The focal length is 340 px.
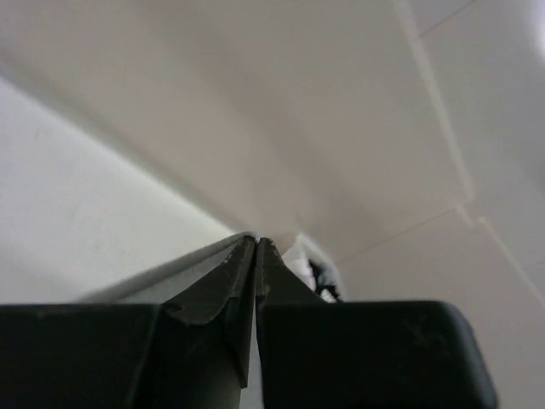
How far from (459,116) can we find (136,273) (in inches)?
27.71

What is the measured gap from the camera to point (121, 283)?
48.5cm

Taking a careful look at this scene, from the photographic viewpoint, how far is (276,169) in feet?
2.465

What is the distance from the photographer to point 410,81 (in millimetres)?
634

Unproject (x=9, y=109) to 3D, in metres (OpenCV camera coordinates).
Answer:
(-0.372, -0.134, 0.468)

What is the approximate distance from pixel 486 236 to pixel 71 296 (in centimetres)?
94.2

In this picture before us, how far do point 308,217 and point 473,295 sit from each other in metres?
0.452

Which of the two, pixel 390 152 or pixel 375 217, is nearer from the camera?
pixel 390 152

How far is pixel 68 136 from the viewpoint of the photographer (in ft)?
1.758

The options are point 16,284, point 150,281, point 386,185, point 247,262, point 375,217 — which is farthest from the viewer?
point 375,217

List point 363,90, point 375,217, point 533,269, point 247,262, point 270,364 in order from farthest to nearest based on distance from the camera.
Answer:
point 533,269, point 375,217, point 363,90, point 247,262, point 270,364

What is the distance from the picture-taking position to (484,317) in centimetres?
80.3

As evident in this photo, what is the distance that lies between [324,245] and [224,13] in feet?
2.278

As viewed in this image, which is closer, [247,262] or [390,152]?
[247,262]

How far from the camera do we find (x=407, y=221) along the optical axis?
38.26 inches

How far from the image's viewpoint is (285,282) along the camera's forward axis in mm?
93

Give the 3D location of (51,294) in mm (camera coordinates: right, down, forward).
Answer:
(-265, 107, 395)

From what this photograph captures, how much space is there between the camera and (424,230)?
3.224ft

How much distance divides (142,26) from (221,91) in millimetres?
155

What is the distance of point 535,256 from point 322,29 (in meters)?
1.244

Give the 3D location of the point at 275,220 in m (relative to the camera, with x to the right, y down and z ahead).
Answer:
(0.009, 0.042, 0.891)

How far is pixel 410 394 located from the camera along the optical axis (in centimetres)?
3.1

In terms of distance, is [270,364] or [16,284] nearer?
[270,364]
